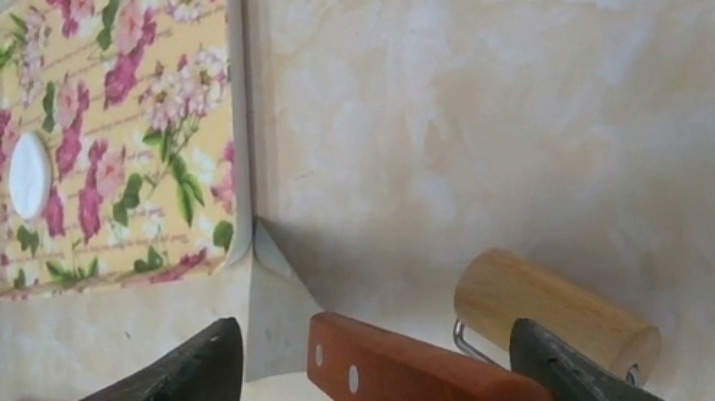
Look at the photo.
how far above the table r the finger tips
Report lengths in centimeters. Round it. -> approx. 9 centimetres
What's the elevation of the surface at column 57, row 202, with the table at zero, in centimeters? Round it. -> approx. 0 centimetres
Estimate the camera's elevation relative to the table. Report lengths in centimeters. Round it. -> approx. 21 centimetres
